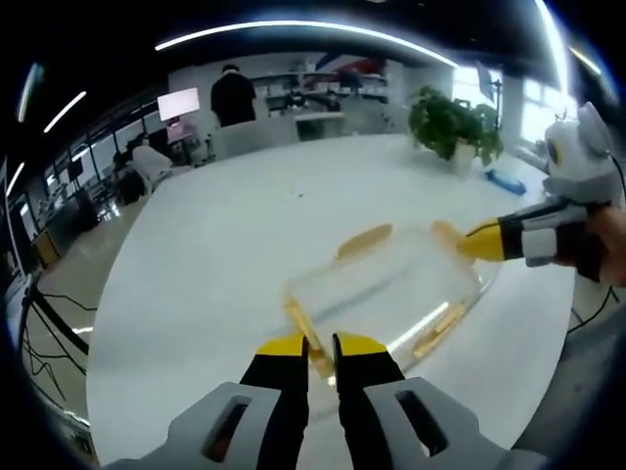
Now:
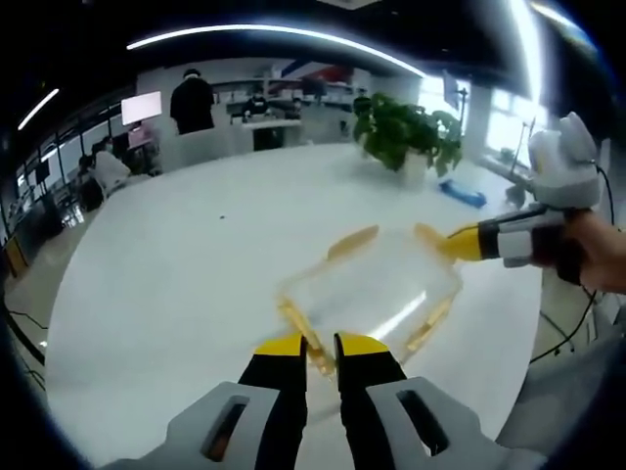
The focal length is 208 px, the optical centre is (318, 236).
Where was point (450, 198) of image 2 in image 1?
[495, 186]
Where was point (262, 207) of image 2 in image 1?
[336, 188]
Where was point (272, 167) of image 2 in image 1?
[331, 155]
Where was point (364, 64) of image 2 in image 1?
[396, 55]
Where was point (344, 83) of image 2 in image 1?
[378, 75]
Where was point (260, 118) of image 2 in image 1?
[299, 111]
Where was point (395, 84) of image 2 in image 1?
[428, 75]
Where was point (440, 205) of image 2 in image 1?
[483, 193]
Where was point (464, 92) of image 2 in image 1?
[498, 83]
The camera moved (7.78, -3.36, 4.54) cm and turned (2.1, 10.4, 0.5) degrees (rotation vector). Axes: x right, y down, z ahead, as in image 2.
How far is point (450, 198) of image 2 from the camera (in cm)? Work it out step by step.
Match in image 1: (495, 186)
Lens distortion: too large to triangulate
Depth ~ 57.1 cm
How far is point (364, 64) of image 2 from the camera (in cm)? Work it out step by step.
Match in image 1: (396, 55)
Lens distortion: too large to triangulate
Depth ~ 374.5 cm
